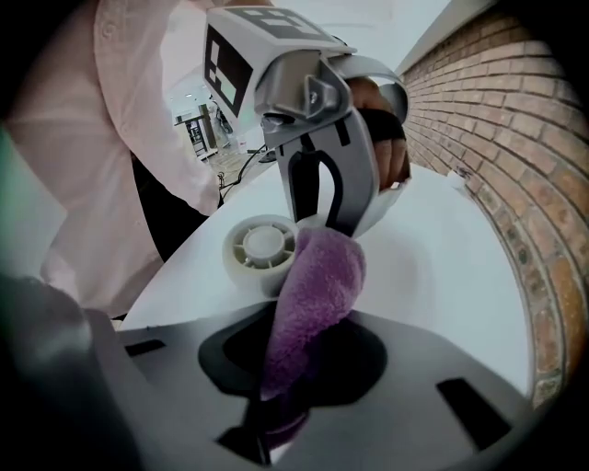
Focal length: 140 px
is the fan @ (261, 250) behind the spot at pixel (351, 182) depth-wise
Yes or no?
yes
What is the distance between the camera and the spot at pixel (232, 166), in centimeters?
Roughly 224 centimeters from the viewpoint.
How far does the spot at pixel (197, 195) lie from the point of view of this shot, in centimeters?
It's about 22 centimeters away.
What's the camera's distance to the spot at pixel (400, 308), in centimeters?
I'd estimate 11 centimeters.
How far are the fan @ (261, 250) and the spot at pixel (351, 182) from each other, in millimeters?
roughly 83 millimeters
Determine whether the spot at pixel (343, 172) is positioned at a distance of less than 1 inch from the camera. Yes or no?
no
